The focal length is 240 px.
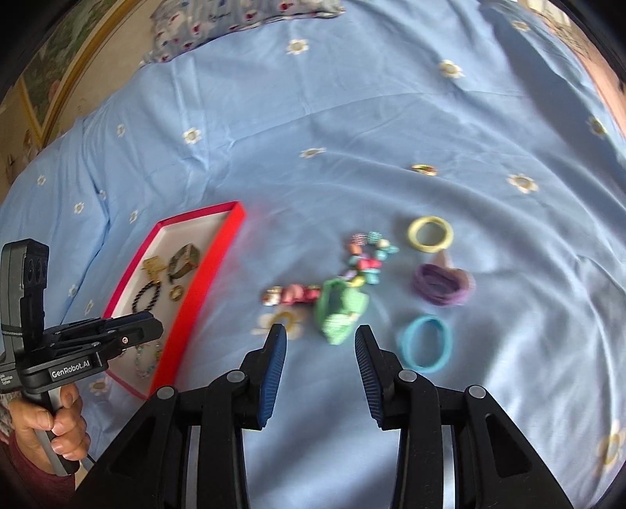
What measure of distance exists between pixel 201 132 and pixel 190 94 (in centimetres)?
12.2

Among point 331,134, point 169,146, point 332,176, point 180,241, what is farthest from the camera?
point 169,146

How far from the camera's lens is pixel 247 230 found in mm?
312

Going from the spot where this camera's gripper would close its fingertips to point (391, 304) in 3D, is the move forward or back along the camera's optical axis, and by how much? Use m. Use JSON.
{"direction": "forward", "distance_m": 0.048}

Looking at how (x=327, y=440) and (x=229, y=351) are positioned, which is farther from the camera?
(x=229, y=351)

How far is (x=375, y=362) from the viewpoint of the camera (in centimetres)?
8.5

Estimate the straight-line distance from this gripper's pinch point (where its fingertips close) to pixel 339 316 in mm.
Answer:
42

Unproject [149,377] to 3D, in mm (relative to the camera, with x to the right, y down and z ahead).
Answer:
(-192, 124, 204)

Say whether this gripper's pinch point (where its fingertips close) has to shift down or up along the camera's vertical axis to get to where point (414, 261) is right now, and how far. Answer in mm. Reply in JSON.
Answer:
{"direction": "up", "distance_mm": 43}

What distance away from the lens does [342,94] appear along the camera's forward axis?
0.381 m

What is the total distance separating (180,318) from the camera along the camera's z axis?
0.216 metres

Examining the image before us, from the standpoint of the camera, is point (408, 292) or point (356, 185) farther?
point (356, 185)

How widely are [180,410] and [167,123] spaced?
0.659 metres

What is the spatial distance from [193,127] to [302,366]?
0.584 metres

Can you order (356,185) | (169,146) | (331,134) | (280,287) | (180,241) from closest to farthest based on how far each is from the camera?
(280,287)
(356,185)
(180,241)
(331,134)
(169,146)

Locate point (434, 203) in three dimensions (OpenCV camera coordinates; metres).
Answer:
(0.119, -0.068, 0.221)

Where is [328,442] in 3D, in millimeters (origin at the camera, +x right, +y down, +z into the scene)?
(6, 107, 121)

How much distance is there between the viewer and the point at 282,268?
0.803ft

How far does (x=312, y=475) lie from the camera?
0.350 feet

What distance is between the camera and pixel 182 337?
0.214m

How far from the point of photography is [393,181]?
0.259 meters

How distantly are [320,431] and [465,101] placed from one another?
1.685ft

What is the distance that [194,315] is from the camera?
0.235 metres

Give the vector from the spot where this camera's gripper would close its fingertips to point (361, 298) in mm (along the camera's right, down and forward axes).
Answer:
(32, -14, 50)

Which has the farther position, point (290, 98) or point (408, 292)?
point (290, 98)

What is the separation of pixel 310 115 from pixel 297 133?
0.155 feet

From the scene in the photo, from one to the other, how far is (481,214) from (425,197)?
65 mm
